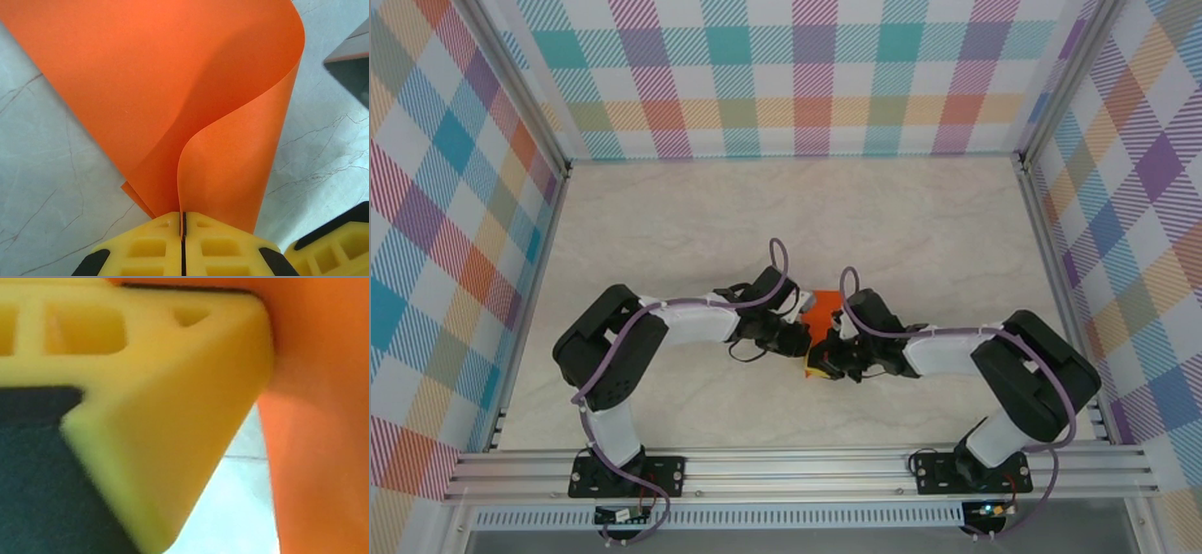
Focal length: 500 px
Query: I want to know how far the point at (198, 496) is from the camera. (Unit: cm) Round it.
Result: Around 8 cm
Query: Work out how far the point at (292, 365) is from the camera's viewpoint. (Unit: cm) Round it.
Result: Around 8 cm
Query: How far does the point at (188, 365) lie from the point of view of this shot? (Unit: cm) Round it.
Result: Around 6 cm
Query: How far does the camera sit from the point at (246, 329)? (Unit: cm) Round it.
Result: Around 7 cm
